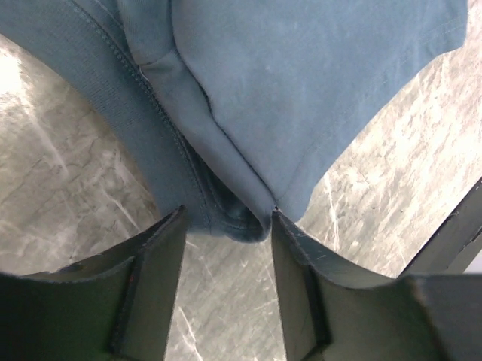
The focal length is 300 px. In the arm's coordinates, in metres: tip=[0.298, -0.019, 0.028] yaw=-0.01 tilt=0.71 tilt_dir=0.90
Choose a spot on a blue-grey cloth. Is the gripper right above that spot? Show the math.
Blue-grey cloth: pixel (233, 99)
Spot straight below the gripper: (221, 210)
Offset right in the image ≈ 0.001 m
Offset up in the image ≈ 0.058 m
Image right, in the arm's axes = (cos(yaw), sin(yaw)) = (cos(-0.01), sin(-0.01)) = (1.000, -0.010)
Image up, in the arm's axes = (-sin(yaw), cos(yaw)) = (0.010, 1.000)
Move = offset right · image right + offset up · image up = 0.001 · (1.000, -0.010) + 0.058 · (0.010, 1.000) = (0.002, 0.058) m
New position = tip + move = (0.298, -0.019) + (0.002, 0.058) = (0.300, 0.039) m
Distance to move = √(0.002² + 0.058²) = 0.058 m
Lined up (within 0.02 m)? 0.058 ≥ 0.02, so no
